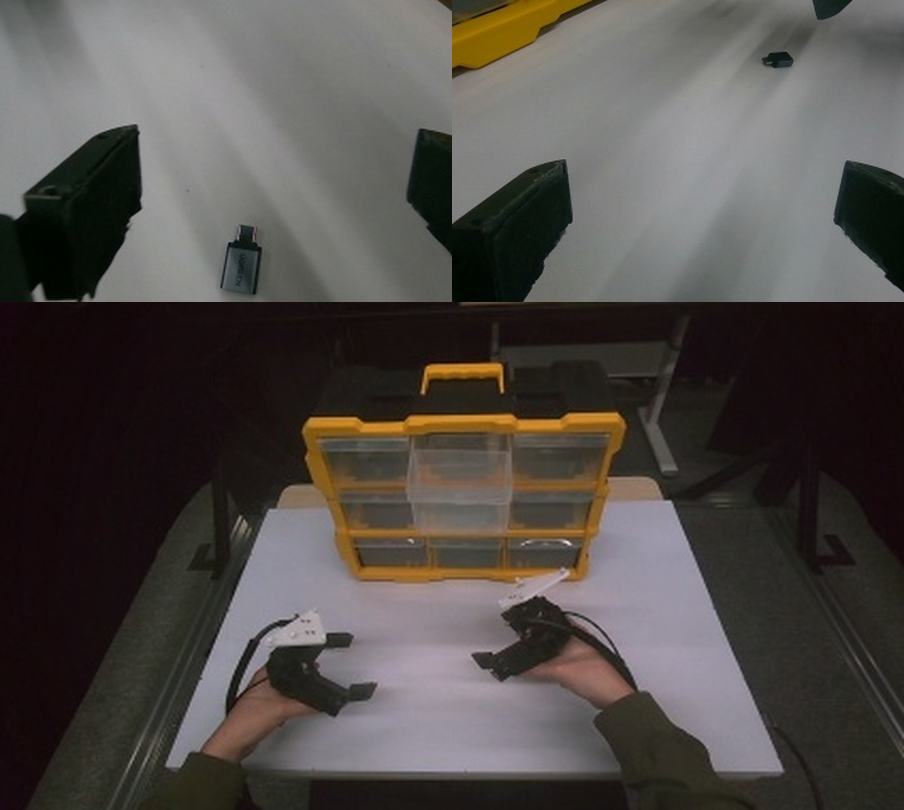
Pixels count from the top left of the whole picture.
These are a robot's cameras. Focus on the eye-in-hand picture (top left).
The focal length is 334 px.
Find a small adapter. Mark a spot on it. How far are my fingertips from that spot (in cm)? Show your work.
Where the fingertips would meet: at (267, 137), depth ≈ 11.2 cm
Small adapter: at (242, 269), depth ≈ 13.5 cm
Ahead = object depth - fingertip depth = 13.5 - 11.2 = 2.3 cm
Right of the fingertips ≈ -0.8 cm
Down from the fingertips ≈ 5.5 cm
Total distance = √(ahead² + right² + down²) = √(2.3² + (-0.8)² + 5.5²) = 6.0 cm
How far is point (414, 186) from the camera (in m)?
0.092
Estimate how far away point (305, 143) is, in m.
0.167
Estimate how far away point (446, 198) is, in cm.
8.0
